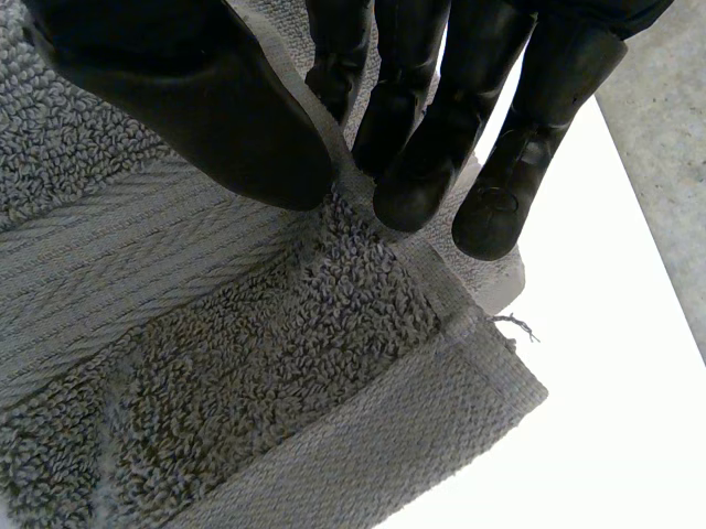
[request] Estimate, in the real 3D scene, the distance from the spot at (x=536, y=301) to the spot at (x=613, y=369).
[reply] around 0.117 meters
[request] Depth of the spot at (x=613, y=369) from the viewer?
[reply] around 0.358 meters
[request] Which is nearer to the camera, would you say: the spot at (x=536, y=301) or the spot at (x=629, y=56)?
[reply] the spot at (x=536, y=301)
